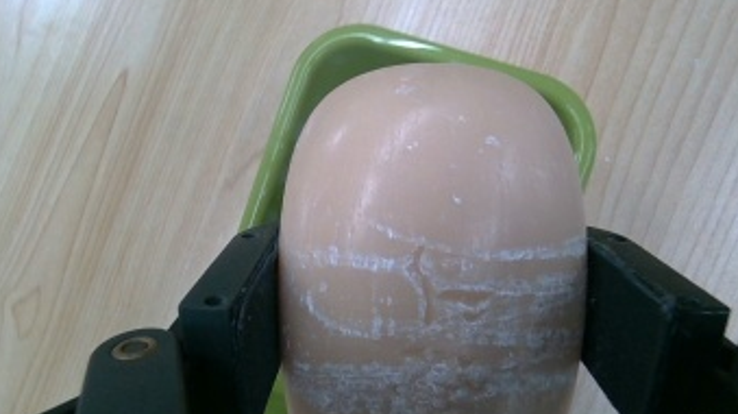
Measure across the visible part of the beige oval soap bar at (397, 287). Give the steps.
Physical size ~ 4.8 cm
Opposite edges: (281, 287), (584, 287)
Size in pixels = 584 - 281 = 303 px
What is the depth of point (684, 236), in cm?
16.1
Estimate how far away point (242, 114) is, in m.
0.17
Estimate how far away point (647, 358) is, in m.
0.07
